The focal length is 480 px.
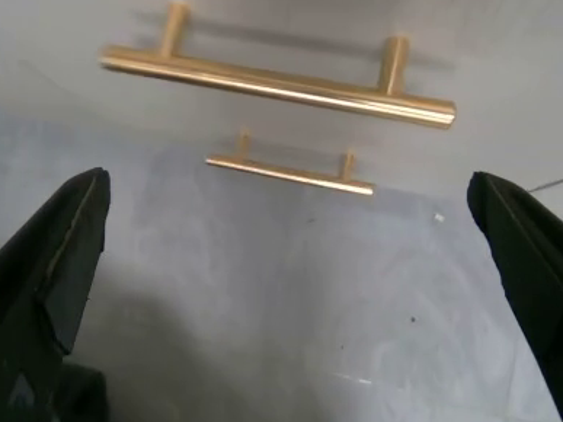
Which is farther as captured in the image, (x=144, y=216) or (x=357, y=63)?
(x=144, y=216)

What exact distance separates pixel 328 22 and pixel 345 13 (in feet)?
0.034

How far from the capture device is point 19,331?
9.2cm

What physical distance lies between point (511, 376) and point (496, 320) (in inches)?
2.67

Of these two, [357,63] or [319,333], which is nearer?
[357,63]

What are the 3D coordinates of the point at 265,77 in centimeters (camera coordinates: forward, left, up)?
(21.9, 0.8, 6.2)

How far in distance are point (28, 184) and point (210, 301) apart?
30.9cm

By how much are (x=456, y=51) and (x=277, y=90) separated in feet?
0.256

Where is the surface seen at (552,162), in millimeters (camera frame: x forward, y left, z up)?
(315, -174, 32)

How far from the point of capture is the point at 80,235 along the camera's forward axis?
116mm

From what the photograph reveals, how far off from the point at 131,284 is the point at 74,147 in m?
0.209

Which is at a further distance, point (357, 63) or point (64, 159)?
point (64, 159)

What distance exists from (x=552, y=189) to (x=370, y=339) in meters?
0.312

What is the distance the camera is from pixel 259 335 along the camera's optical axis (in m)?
0.623

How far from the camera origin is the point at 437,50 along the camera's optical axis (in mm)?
200

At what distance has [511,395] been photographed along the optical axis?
599 millimetres

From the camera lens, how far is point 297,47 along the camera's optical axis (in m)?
0.221

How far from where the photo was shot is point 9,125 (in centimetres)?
66.2

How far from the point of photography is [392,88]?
0.707 feet

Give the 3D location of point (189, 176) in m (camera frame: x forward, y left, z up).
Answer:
(0.641, 0.126, 0.047)

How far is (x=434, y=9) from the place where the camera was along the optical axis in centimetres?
17.4
